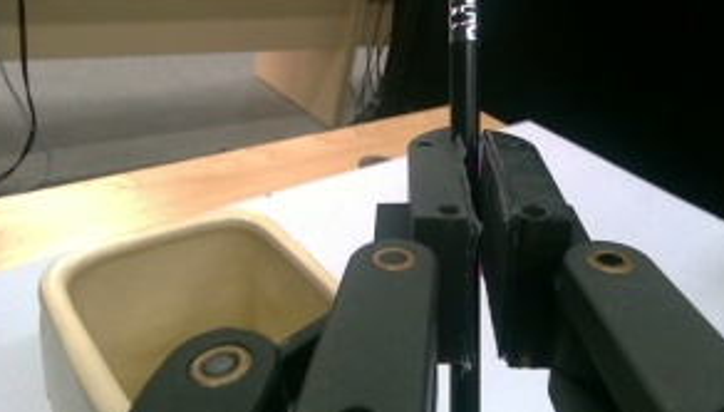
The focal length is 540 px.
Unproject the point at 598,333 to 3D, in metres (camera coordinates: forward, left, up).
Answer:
(0.062, -0.028, -0.015)

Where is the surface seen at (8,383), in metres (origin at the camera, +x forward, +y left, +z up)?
(0.264, 0.158, -0.080)

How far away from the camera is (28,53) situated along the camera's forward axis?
4.627 feet

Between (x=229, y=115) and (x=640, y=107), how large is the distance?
1.484 meters

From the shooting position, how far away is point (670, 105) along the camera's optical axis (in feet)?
3.500

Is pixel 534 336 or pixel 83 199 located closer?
pixel 534 336

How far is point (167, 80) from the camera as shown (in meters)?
2.254

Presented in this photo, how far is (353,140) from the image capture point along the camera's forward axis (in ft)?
1.915

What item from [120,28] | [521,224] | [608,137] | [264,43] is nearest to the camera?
[521,224]

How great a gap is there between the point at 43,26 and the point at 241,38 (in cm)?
55.4

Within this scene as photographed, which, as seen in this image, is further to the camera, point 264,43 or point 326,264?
point 264,43

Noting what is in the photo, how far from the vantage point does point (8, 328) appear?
11.37 inches

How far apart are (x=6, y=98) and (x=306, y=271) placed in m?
2.057

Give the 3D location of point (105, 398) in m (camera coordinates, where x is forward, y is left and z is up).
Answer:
(0.143, 0.063, -0.047)

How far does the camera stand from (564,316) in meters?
0.077

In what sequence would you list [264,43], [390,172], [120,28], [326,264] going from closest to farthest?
1. [326,264]
2. [390,172]
3. [120,28]
4. [264,43]

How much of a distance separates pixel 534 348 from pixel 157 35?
5.613 feet

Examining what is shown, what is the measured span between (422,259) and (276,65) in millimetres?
2384

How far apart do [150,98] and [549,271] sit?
2.224 metres

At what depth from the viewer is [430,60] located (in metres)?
1.449

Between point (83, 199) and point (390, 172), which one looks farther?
point (390, 172)

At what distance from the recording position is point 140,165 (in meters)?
1.712

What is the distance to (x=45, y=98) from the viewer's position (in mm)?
1957
